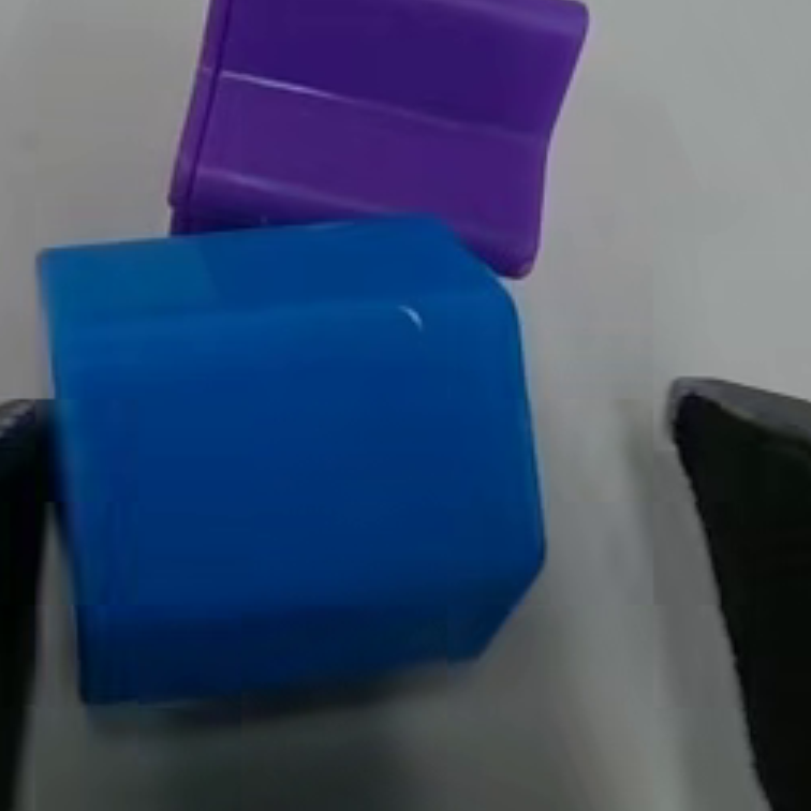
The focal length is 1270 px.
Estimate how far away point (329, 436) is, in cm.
8.3
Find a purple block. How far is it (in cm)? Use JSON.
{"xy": [374, 130], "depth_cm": 10.6}
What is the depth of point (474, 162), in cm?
10.6
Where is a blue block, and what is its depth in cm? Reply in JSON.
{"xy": [288, 448], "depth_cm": 8.3}
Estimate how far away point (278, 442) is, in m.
0.083
